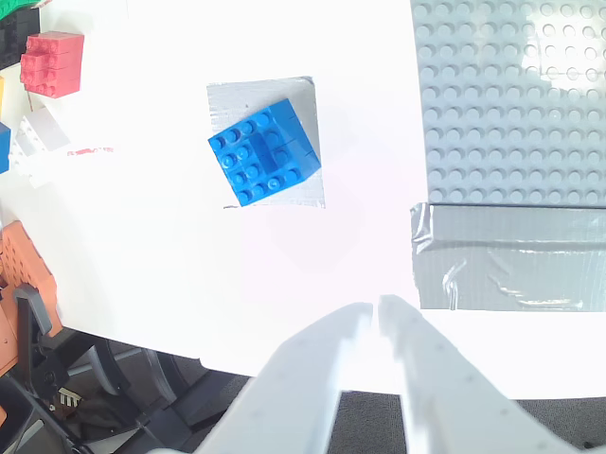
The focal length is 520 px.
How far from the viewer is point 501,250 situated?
0.202 metres

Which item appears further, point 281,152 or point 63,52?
point 63,52

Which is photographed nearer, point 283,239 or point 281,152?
point 281,152

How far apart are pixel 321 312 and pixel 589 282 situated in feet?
0.415

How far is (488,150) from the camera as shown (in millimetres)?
189

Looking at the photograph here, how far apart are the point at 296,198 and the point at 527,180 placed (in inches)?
3.88

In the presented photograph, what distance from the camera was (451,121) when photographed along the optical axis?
19.1 cm

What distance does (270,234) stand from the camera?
23.6cm

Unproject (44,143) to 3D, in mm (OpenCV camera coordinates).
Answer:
(-161, -36, 244)

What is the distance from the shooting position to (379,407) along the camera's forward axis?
3.426 ft

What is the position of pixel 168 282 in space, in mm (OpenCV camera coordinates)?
(-90, 41, 270)

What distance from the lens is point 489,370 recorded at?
226 mm

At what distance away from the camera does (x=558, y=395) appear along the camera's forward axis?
21.9cm

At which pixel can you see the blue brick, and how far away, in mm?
(265, 153), 196 mm

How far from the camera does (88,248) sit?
0.935ft

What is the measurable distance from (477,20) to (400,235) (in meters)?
0.095

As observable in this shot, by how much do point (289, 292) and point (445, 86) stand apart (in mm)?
121

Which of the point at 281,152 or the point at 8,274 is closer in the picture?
the point at 281,152
